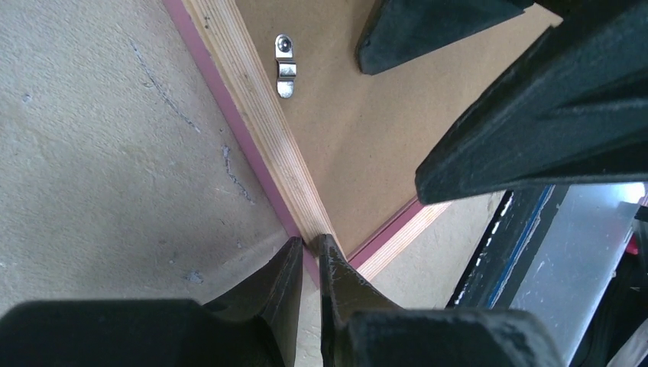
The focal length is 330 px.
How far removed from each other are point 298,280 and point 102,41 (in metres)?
0.10

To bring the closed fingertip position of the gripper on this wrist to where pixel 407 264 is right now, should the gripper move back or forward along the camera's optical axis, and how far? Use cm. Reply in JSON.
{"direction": "forward", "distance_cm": 8.4}

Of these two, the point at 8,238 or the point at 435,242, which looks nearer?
the point at 8,238

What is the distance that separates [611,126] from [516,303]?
1.168 feet

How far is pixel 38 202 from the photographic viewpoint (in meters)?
0.10

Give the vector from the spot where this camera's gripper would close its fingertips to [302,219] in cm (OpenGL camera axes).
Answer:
(-0.3, 1.1, 1.0)

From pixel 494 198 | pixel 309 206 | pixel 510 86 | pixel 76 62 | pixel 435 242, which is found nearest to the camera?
pixel 510 86

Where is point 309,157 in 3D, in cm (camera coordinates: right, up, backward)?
(-0.9, 1.3, -14.9)

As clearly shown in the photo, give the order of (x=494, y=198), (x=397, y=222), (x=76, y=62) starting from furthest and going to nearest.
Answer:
(x=494, y=198) > (x=397, y=222) > (x=76, y=62)

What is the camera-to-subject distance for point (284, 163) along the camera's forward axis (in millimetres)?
126

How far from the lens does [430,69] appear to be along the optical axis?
0.18m

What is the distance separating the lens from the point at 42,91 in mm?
95

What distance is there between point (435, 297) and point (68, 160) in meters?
0.26

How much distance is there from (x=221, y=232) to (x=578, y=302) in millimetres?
645

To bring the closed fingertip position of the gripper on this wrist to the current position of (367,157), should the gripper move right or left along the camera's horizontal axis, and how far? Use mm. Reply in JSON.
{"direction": "right", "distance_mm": 28}

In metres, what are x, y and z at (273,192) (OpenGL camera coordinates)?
(-0.023, -0.002, -0.136)

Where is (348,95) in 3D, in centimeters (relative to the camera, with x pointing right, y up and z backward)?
(0.9, 4.2, -15.2)

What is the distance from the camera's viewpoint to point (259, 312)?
66 millimetres

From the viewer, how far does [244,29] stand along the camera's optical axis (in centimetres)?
10.4

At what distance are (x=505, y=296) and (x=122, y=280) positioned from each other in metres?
0.35

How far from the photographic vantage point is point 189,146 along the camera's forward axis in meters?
0.12

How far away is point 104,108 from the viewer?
0.10m

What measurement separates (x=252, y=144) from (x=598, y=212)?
21.84 inches

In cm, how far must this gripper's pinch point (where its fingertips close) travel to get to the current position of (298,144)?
4.4

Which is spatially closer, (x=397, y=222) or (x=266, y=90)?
(x=266, y=90)

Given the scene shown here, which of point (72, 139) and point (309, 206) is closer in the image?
point (72, 139)

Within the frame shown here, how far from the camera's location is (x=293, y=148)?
0.412 feet
